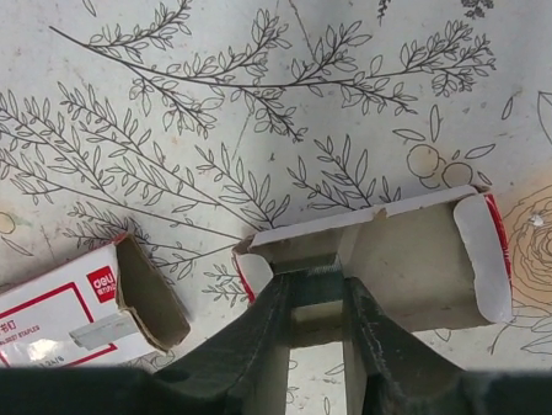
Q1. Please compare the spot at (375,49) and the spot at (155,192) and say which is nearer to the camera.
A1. spot at (375,49)

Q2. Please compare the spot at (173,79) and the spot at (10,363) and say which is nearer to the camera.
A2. spot at (173,79)

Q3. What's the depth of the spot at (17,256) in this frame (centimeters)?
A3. 17.5

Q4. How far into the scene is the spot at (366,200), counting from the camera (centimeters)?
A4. 13.9

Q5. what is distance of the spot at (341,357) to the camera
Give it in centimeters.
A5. 16.0

